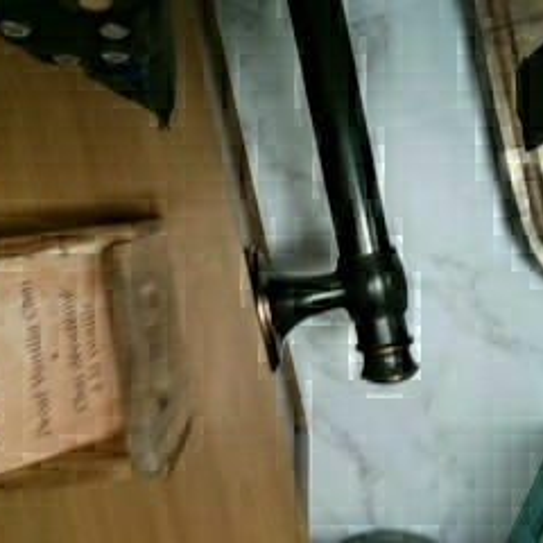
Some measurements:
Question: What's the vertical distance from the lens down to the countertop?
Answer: 378 millimeters

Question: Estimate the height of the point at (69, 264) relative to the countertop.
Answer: 170 millimeters

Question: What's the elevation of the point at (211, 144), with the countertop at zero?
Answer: 129 millimeters

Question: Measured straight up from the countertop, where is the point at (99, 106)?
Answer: 128 millimeters

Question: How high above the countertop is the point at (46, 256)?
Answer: 174 millimeters

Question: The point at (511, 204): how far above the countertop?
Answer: 0 millimeters

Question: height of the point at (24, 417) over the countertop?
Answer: 174 millimeters

